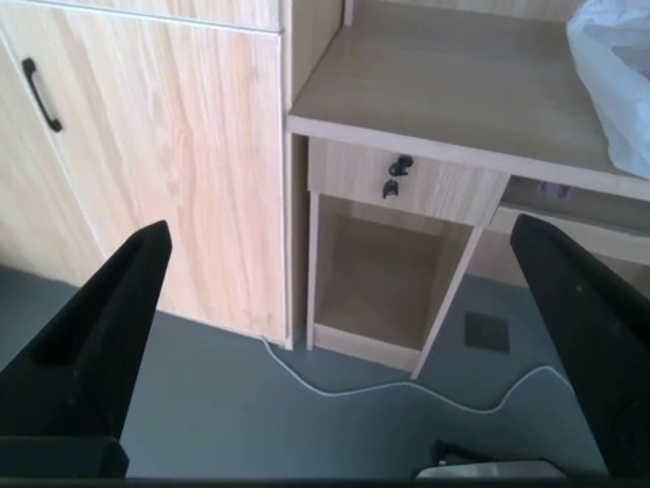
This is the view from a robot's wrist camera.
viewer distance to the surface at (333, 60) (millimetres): 698
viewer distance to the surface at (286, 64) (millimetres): 555
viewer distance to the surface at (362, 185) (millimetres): 657
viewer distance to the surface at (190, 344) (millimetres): 1055
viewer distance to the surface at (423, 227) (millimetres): 1165
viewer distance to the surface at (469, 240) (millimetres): 708
